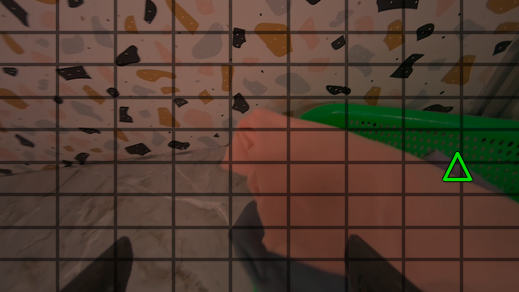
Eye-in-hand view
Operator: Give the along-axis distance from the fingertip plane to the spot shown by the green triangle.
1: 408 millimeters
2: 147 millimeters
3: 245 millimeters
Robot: 2
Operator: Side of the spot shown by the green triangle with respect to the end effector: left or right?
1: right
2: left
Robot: 1
